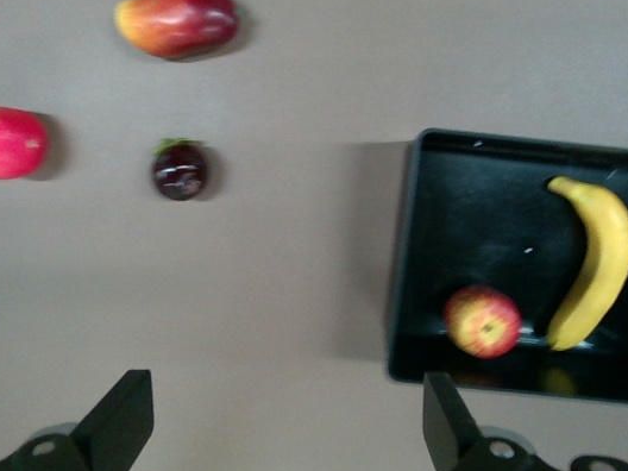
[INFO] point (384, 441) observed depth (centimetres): 57.2
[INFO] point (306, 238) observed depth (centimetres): 52.4
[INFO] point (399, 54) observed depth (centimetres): 48.1
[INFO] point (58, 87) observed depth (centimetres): 50.0
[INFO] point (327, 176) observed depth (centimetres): 50.9
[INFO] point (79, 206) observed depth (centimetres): 52.7
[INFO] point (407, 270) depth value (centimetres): 52.7
